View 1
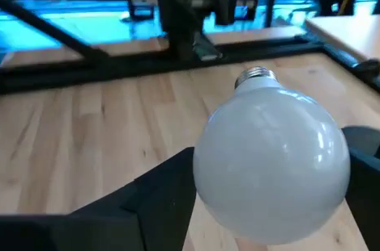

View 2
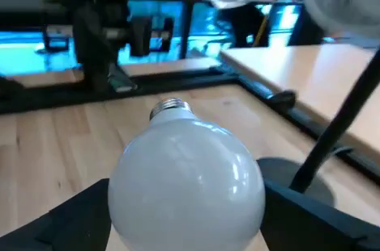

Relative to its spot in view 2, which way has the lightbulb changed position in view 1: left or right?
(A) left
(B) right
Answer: (B) right
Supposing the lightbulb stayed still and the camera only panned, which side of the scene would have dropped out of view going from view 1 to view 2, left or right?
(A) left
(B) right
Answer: (A) left
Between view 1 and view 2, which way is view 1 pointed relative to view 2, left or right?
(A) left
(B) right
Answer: (A) left
